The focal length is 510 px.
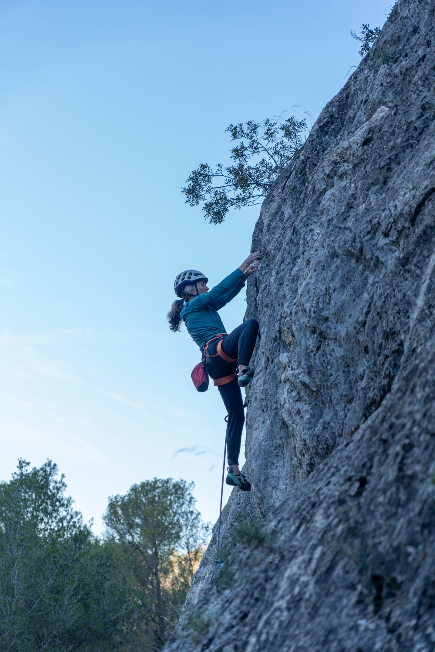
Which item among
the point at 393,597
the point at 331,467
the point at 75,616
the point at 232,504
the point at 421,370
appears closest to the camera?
the point at 393,597

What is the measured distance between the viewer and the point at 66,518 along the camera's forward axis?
1836 centimetres

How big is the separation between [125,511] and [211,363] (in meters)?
18.7

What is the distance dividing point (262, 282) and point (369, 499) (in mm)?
4905

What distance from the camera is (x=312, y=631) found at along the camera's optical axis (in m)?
2.33

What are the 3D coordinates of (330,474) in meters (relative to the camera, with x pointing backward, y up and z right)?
(-3.37, -0.98, 0.75)

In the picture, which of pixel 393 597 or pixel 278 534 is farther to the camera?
pixel 278 534

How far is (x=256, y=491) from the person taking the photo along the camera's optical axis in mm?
5969

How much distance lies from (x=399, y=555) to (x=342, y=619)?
0.39 m

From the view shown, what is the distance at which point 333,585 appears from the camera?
2.44 m

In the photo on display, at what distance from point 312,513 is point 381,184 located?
327 centimetres

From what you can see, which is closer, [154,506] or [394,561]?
[394,561]

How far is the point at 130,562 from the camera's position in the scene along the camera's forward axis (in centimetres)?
1850

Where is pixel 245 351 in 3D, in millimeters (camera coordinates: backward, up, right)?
(-6344, -322, 355)

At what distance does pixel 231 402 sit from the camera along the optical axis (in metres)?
6.71

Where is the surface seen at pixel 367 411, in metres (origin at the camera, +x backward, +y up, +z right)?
(-4.15, -0.70, 1.22)

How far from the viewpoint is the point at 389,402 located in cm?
313

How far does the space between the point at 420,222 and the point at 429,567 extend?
8.90ft

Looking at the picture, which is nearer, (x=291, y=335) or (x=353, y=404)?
(x=353, y=404)

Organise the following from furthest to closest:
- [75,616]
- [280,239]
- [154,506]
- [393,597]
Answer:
1. [154,506]
2. [75,616]
3. [280,239]
4. [393,597]

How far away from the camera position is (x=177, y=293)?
25.7ft

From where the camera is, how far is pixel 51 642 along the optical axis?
1362cm

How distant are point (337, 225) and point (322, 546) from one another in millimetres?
3471
